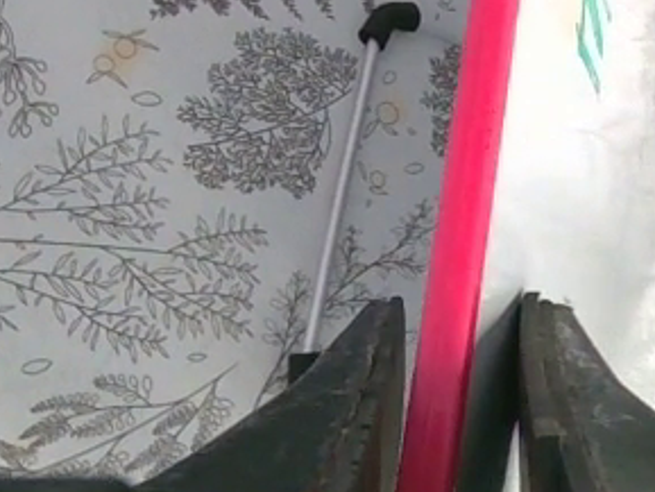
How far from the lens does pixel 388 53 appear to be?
1.195 ft

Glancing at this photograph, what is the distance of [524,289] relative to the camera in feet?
0.49

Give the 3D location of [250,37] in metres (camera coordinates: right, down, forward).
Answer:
(-0.025, -0.072, 0.341)

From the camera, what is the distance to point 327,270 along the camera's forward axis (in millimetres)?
342

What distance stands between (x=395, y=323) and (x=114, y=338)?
0.19 metres

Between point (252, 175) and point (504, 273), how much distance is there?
0.20 metres

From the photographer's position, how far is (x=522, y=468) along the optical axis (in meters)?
0.14

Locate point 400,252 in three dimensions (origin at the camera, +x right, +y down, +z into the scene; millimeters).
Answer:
(27, 2, 355)

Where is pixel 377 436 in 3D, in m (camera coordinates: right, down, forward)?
(0.006, 0.021, 0.111)

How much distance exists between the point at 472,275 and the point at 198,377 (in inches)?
8.02

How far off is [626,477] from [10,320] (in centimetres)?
24.8

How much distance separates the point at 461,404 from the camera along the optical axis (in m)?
0.12

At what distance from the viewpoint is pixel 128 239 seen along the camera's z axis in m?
0.32

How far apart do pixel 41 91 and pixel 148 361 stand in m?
0.09

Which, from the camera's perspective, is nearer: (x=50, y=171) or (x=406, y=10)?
(x=50, y=171)

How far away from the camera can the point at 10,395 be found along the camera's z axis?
0.30 metres

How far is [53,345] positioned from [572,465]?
0.787 feet

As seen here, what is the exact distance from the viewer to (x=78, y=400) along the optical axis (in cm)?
30.3

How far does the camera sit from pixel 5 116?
12.00 inches
